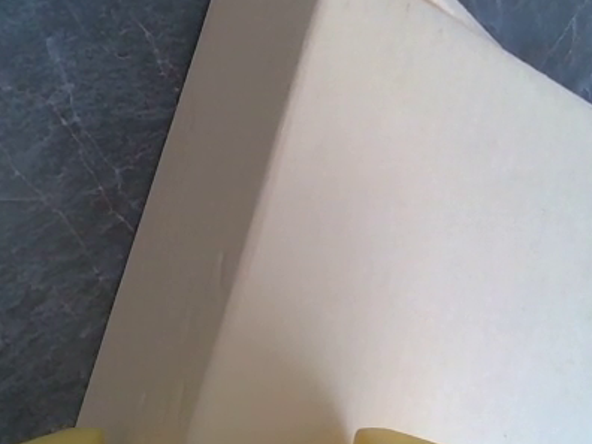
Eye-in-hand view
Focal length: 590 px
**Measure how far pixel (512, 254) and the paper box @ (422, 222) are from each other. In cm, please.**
2.3 centimeters

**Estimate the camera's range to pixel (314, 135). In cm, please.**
8.7 centimeters

